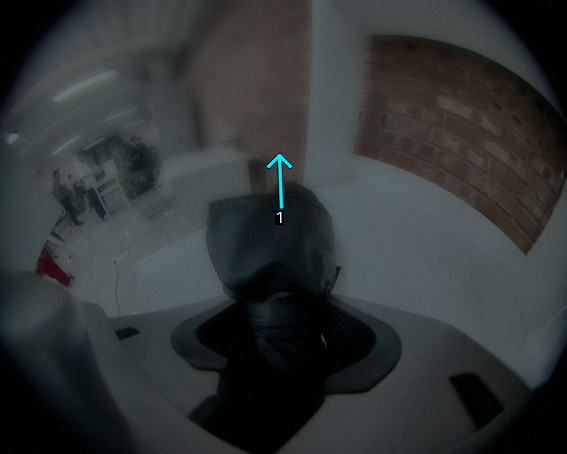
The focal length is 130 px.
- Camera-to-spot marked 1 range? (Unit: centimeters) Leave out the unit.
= 73.3
